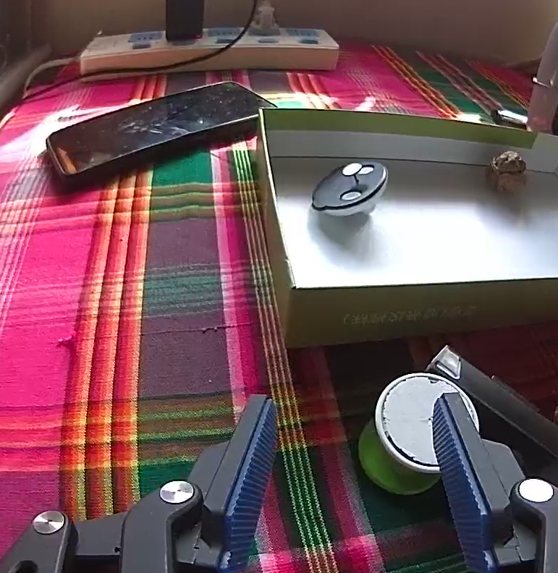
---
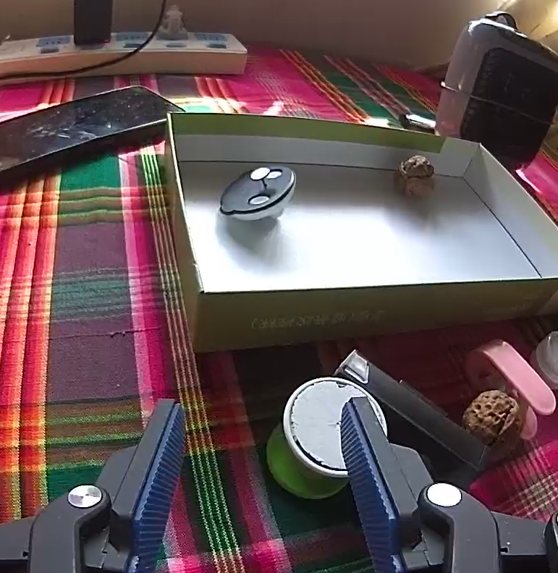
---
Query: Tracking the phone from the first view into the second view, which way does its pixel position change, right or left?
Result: Left.
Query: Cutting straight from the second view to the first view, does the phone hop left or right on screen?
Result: Right.
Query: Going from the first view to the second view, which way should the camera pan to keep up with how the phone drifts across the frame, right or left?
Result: Left.
